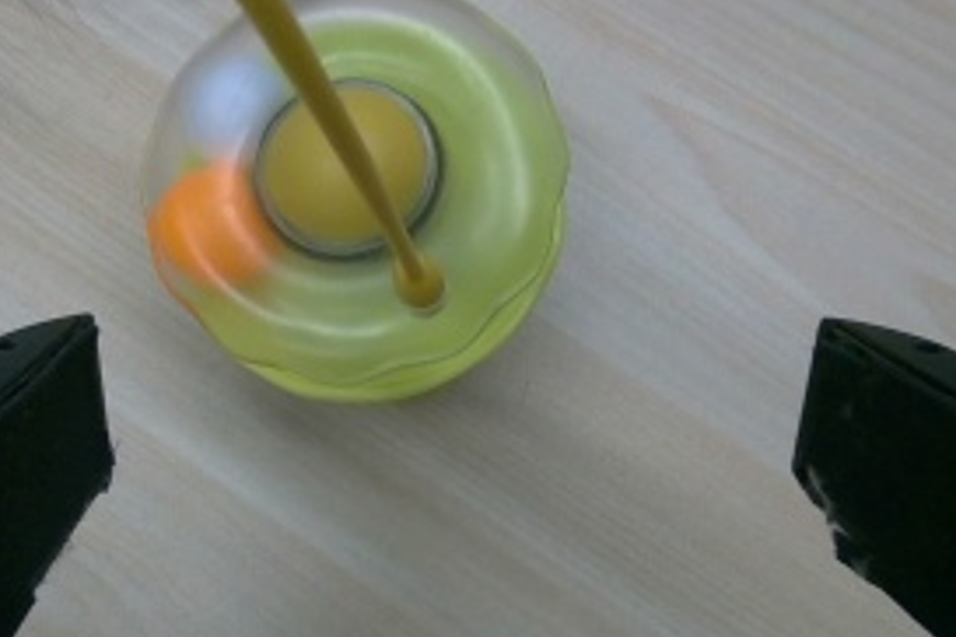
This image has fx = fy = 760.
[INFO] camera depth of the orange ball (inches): 5.9
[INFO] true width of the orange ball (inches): 1.0
